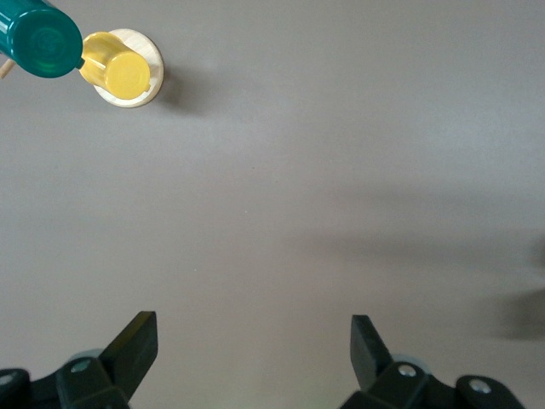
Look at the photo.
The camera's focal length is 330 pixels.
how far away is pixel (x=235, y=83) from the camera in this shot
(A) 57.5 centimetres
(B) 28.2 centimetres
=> A
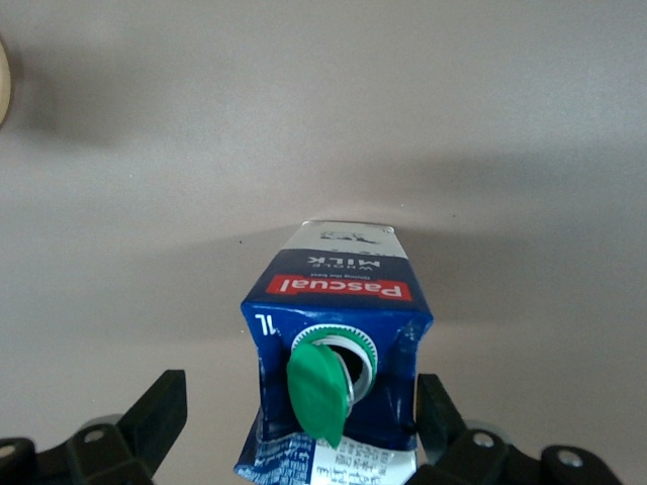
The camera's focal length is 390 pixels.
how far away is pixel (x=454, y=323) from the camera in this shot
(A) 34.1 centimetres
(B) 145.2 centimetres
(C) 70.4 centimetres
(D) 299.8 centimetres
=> A
